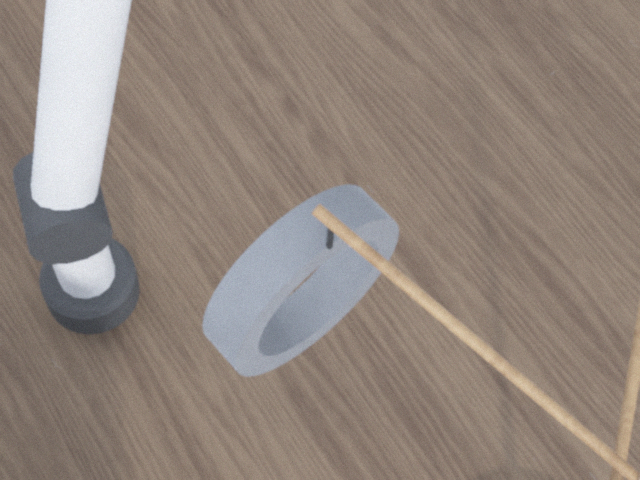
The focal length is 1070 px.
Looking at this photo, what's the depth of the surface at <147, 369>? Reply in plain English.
The surface at <147, 369> sits 76.7 cm from the camera.

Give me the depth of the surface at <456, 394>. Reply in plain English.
Along the camera's viewing axis, the surface at <456, 394> is 76.7 cm out.

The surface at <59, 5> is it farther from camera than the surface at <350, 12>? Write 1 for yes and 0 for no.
0

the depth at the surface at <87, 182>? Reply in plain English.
The surface at <87, 182> sits 62.9 cm from the camera.

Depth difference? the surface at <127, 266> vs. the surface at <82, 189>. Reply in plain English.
The depth of the surface at <127, 266> minus the depth of the surface at <82, 189> comes out to 13.3 cm.

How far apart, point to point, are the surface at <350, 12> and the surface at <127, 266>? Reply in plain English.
The straight-line distance between the surface at <350, 12> and the surface at <127, 266> is 31.7 cm.

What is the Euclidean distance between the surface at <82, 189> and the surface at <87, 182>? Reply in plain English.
Measured point to point, the surface at <82, 189> and the surface at <87, 182> are 0.7 cm apart.

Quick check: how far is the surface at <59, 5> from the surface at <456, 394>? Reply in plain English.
A straight line from the surface at <59, 5> to the surface at <456, 394> would be 40.7 cm long.

